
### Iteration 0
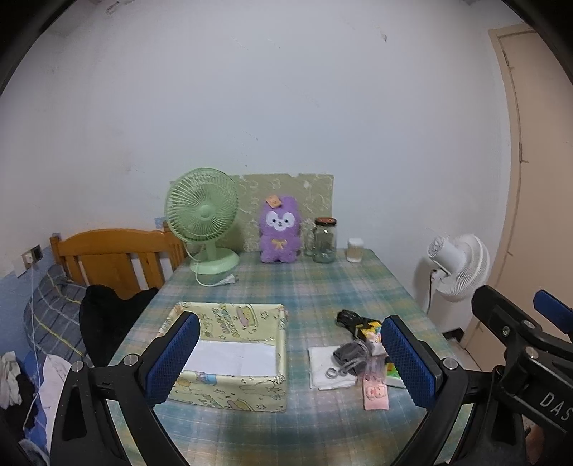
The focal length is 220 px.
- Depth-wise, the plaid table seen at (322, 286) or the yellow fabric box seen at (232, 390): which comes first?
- The yellow fabric box.

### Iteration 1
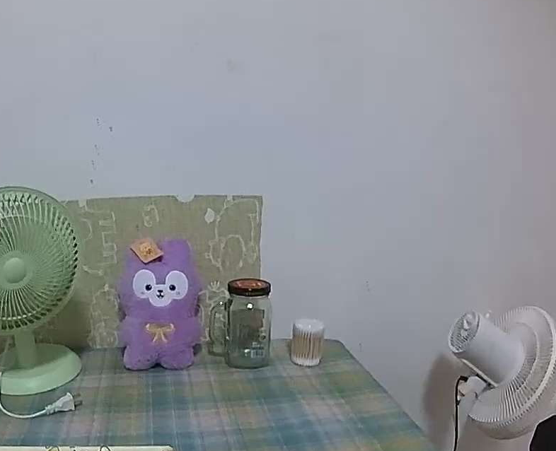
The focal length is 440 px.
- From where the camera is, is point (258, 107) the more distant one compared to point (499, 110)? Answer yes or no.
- No.
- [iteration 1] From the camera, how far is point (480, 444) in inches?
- 42.7 inches.
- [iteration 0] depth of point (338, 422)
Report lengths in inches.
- 9.6 inches.
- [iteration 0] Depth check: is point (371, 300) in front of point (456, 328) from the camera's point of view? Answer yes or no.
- Yes.
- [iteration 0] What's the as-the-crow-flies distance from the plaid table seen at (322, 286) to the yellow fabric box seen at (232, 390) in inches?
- 16.0 inches.
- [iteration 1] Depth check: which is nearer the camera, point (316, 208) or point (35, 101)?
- Point (35, 101).
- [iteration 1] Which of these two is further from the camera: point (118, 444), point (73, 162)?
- Point (73, 162).
